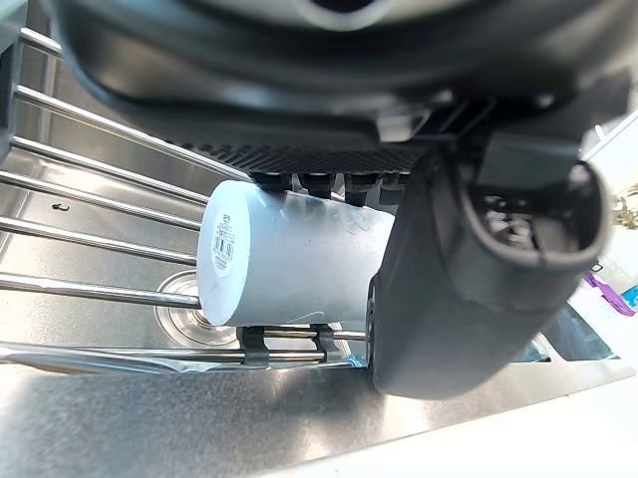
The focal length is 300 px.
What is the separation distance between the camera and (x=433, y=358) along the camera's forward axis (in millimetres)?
66

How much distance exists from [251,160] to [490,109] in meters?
0.053

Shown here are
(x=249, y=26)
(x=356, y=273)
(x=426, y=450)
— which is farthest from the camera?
(x=356, y=273)

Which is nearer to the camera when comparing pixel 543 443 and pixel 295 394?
pixel 295 394

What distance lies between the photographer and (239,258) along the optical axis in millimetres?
120

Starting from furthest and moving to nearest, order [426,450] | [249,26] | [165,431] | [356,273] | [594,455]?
[594,455] → [356,273] → [426,450] → [165,431] → [249,26]

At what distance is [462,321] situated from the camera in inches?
2.16

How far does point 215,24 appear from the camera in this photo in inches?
1.55

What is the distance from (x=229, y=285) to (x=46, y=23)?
0.788ft

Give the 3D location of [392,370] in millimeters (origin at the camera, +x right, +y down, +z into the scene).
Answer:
(15, 31, 78)

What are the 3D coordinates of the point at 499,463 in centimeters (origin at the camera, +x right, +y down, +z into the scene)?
(7.4, 9.3, 13.2)

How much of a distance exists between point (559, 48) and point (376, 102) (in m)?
0.025

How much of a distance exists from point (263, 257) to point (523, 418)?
5.96 inches

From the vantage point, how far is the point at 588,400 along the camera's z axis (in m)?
0.209

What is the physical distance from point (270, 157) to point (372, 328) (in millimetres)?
54

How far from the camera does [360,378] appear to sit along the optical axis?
4.13 inches

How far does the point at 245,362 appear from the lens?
0.139 meters

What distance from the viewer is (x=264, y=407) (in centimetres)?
8.6

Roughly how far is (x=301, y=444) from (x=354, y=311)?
0.068m

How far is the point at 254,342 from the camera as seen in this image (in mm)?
145

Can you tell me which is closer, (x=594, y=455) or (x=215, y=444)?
(x=215, y=444)

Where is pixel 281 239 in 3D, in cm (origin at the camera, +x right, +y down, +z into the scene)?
(-2.1, -0.6, 12.1)

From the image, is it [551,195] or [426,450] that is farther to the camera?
[426,450]
